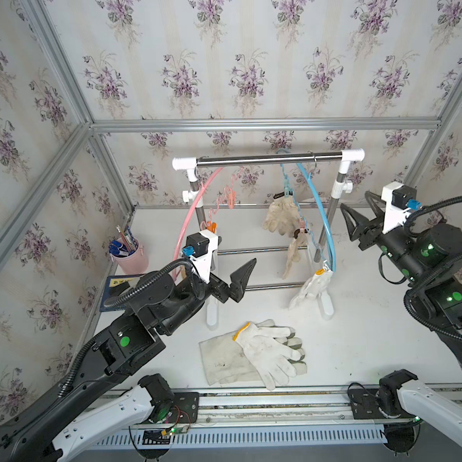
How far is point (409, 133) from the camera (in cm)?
103.2
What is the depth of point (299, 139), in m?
1.060
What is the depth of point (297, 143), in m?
1.070
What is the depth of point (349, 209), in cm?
57.1
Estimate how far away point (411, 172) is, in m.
1.137
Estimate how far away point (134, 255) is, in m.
0.936
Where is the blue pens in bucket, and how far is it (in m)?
(126, 246), 0.978 m
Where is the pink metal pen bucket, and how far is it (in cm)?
(139, 256), 93.7 cm
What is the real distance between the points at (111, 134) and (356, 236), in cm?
92.2
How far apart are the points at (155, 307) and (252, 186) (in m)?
0.867
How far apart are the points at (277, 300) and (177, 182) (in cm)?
64.3
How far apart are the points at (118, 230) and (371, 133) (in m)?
0.966
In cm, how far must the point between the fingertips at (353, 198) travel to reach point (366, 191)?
3.2
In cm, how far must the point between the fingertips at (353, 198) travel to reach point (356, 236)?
9.3
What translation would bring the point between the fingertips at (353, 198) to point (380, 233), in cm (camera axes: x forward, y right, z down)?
-6.6, 2.9, 7.5
